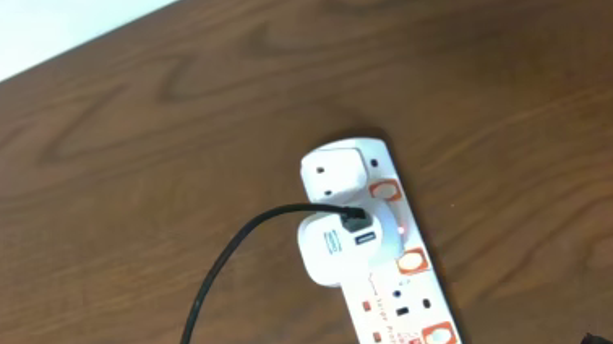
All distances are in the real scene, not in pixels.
Input: What's the spatial distance between the spot at column 276, row 2 and the spot at column 148, row 307? Round it.
Output: 29cm
Input: what is distance of the spot at column 514, row 333 to the camera
Round it.
Output: 36cm
Input: For the log: distance between the spot at column 51, row 273 and the spot at column 474, row 8? Round it.
Output: 43cm
